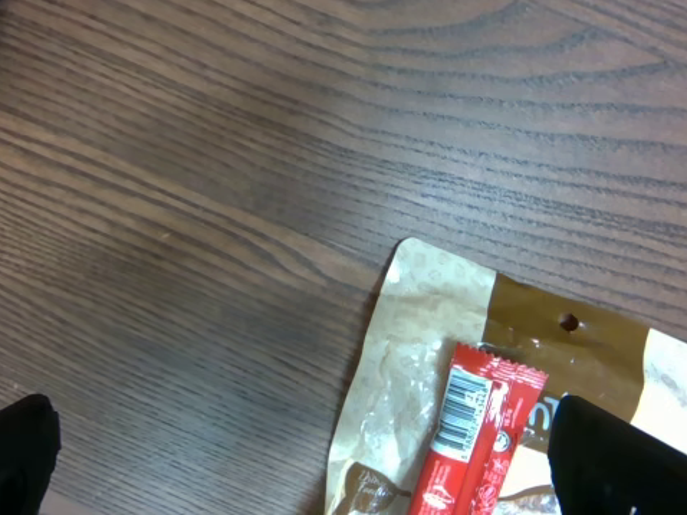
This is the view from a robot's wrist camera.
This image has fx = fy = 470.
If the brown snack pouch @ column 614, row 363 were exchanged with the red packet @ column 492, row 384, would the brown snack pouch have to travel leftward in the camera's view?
yes
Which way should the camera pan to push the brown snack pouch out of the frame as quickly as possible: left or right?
left
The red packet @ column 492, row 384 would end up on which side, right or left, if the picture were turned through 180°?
left
